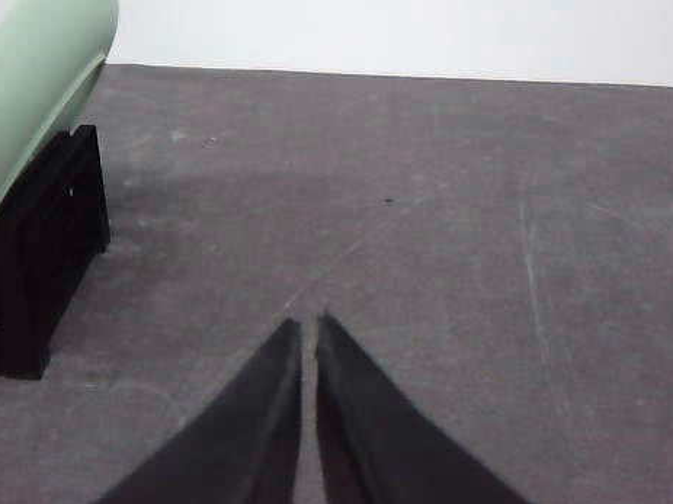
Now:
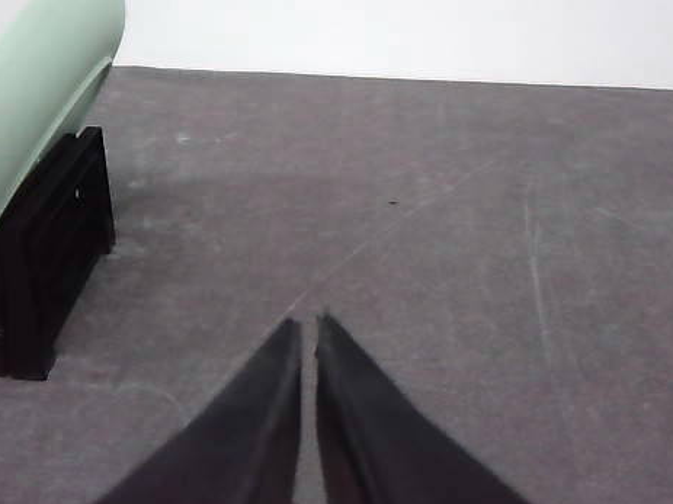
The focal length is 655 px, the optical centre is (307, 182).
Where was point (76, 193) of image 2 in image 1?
[69, 192]
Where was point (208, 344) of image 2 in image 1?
[203, 343]
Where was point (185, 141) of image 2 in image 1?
[180, 139]
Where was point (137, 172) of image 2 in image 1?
[132, 170]
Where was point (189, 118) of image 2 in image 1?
[185, 116]
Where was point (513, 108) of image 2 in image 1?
[509, 105]
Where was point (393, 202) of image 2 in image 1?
[388, 200]
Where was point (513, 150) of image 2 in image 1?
[509, 147]
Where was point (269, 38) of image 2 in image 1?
[265, 35]
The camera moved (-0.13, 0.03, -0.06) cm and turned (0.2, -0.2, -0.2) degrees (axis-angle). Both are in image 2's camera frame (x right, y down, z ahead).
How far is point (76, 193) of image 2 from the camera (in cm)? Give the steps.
In image 1: (69, 192)
Lens distortion: small
Without the rotation = (69, 192) rotated by (-0.2, 0.2, 0.2) degrees = (72, 193)
Disparity in x = 72 − 76 = -4 px, too small to triangulate
Depth ≈ 33.7 cm
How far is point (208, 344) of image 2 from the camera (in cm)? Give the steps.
In image 1: (203, 343)
Lens distortion: small
Without the rotation = (203, 343) rotated by (-0.2, 0.2, 0.2) degrees = (205, 345)
Disparity in x = 205 − 208 = -3 px, too small to triangulate
Depth ≈ 32.9 cm
